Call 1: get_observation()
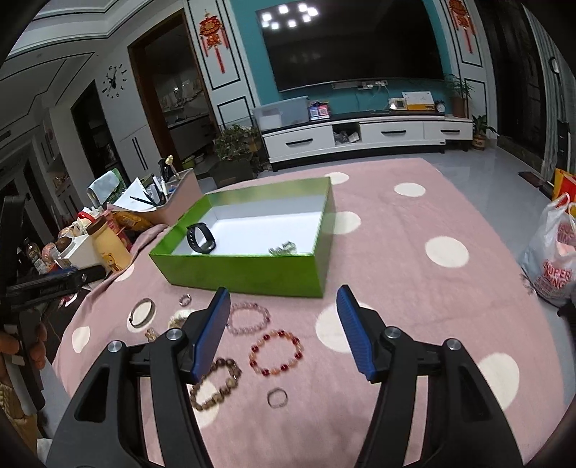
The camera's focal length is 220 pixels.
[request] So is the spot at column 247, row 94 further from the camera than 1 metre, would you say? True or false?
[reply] true
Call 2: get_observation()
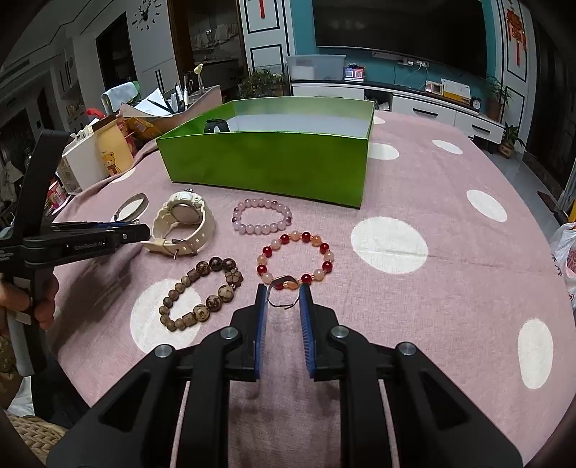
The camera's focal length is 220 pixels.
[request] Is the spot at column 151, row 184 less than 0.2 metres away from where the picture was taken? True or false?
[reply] false
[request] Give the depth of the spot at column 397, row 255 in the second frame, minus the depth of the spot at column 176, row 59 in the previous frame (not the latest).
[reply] -2.57 metres
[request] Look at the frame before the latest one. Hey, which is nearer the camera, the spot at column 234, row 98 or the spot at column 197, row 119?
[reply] the spot at column 234, row 98
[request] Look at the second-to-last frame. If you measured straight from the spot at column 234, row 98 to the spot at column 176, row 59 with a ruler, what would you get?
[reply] 2.49 metres
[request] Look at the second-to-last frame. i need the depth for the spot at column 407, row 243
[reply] 0.30 metres
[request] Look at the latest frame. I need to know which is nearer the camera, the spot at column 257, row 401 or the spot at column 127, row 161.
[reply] the spot at column 257, row 401
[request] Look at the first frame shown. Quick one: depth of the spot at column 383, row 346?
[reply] 0.07 metres
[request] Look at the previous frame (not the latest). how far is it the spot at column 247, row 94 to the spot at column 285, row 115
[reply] 0.52 metres
